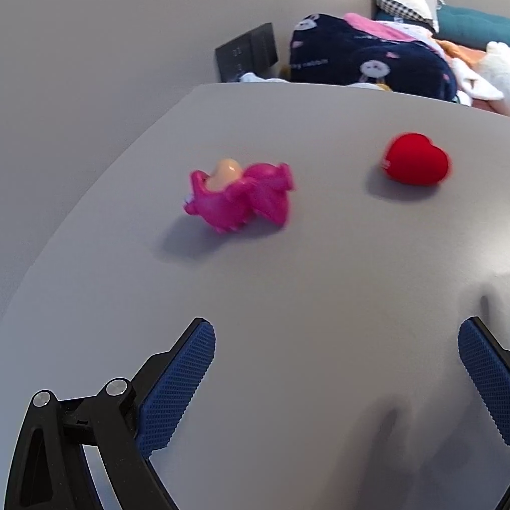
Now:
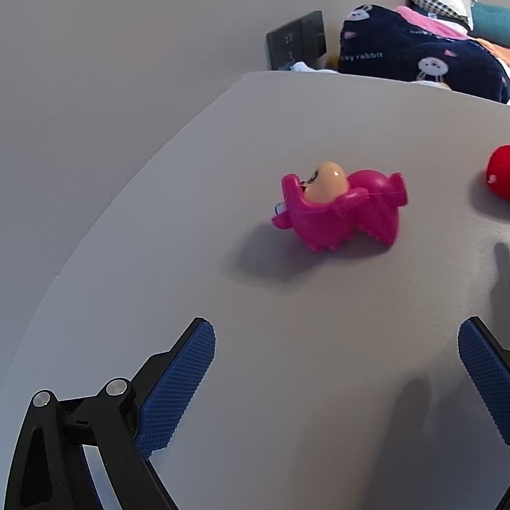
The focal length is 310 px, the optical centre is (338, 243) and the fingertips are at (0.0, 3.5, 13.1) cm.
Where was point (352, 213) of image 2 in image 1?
[242, 199]
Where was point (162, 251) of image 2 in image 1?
[108, 239]
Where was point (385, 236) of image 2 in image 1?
[276, 217]
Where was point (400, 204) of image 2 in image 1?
[286, 189]
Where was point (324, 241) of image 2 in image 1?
[225, 224]
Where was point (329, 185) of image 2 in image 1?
[223, 176]
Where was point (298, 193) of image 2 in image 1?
[200, 184]
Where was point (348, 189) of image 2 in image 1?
[239, 179]
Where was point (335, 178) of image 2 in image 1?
[229, 171]
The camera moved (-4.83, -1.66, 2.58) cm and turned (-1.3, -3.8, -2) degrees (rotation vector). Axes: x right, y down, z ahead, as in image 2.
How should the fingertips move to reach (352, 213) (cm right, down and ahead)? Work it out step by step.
In image 1: (242, 199)
Lens distortion: small
Corrected for the turn = (242, 199) rotated by (1.3, 3.8, 2) degrees = (265, 190)
Parallax in x = 265 - 352 = -87 px
Pixels from centre = 265 - 338 = -73 px
Depth = (focal length * move right - pixels from centre * move ahead) / parallax = (310 * (-4.83) - (-73) * 2.58) / (-87) = (-1497.3 - (-188.34)) / (-87) = -1308.96 / (-87) = 15.0 cm
Right of the camera = (x - centre x) * depth / focal length = (352 - 338) * 15.0 / 310 = 0.7 cm
Down from the camera = (y - centre y) * depth / focal length = (213 - 243) * 15.0 / 310 = -1.5 cm
From the fingertips = (right, down, depth) - fingertips = (0.7, -1.5, 15.0) - (0.0, 3.5, 13.1) = (0.7, -5.0, 1.9) cm
Between the fingers? no
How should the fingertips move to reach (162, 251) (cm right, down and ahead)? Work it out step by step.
In image 1: (108, 239)
Lens distortion: too large to triangulate
Depth by eye: about 16.8 cm
Right of the camera: about -10.8 cm
Down from the camera: about 0.5 cm
From the fingertips = (right, down, depth) - fingertips = (-10.8, 0.5, 16.8) - (0.0, 3.5, 13.1) = (-10.8, -3.0, 3.7) cm
Between the fingers? no
